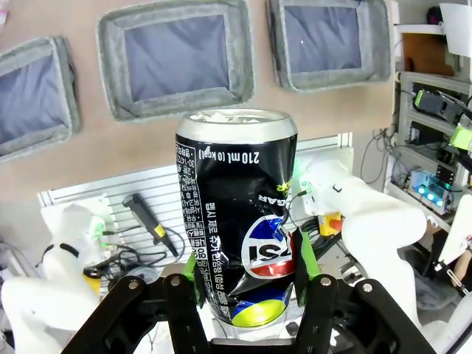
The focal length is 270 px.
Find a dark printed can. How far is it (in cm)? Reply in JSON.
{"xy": [237, 153], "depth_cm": 9.7}
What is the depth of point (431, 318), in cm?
164.7
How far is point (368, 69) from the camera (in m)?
0.59
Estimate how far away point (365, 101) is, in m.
0.65
